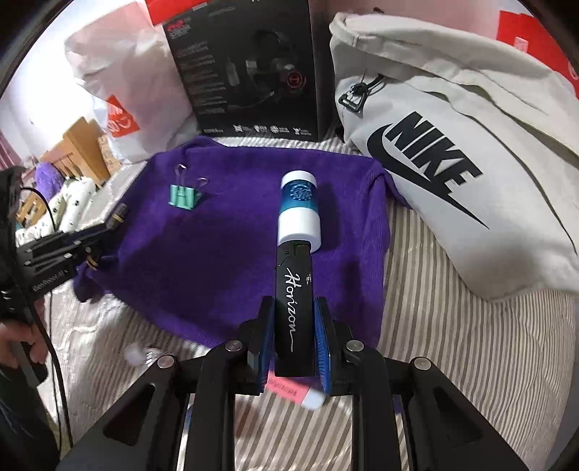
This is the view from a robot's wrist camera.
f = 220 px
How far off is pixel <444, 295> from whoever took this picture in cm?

I'd say 16.9 centimeters.

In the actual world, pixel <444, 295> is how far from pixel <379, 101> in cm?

Approximately 19.8 centimeters.

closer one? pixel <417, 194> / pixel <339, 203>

That would be pixel <417, 194>.

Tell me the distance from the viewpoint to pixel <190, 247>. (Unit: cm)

21.9 centimeters from the camera.

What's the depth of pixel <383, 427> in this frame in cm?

Somewhere near 3.9 centimeters.

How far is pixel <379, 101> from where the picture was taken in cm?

Approximately 17.9 centimeters.

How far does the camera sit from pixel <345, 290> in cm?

Depth: 17.8 centimeters.

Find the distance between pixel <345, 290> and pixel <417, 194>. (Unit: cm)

Estimated: 10.9 centimeters.

